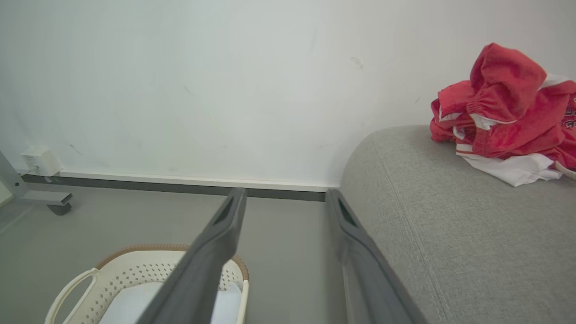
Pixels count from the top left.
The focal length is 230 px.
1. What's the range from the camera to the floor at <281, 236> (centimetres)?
about 63.7 centimetres
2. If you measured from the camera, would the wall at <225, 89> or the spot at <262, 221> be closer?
the wall at <225, 89>
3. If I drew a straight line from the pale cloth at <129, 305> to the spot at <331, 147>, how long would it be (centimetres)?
about 59.4 centimetres
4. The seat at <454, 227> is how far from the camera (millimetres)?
about 230 millimetres
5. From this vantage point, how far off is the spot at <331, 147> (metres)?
about 0.649 metres
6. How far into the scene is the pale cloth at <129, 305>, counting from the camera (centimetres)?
about 40.4 centimetres
